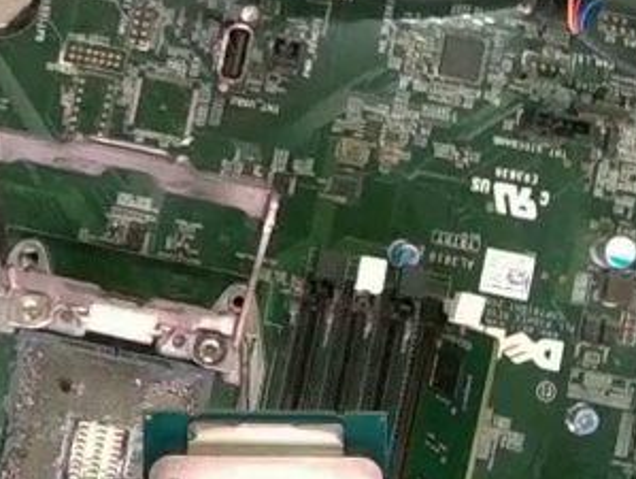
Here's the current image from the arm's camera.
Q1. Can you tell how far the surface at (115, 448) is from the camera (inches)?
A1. 8.4

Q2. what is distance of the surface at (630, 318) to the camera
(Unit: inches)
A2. 9.0

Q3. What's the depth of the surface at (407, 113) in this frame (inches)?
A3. 8.8

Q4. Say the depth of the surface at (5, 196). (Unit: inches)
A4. 8.4

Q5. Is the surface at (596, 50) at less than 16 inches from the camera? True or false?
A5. true

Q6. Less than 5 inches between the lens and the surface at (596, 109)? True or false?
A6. false

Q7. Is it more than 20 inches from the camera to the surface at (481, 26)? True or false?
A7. false

